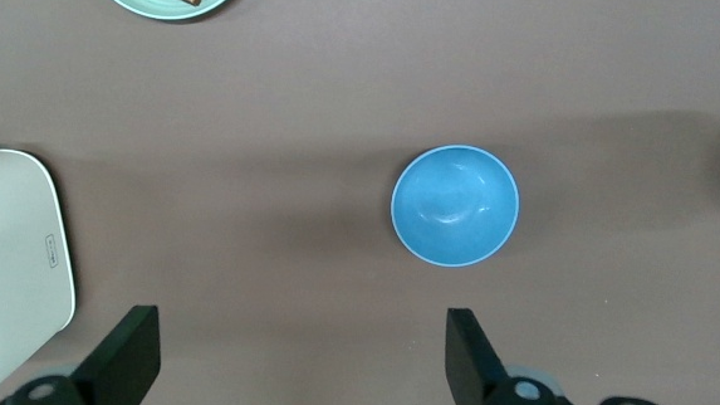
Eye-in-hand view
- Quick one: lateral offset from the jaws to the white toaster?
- 12.4 in to the left, more or less.
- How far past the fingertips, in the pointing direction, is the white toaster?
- 11.7 in ahead.
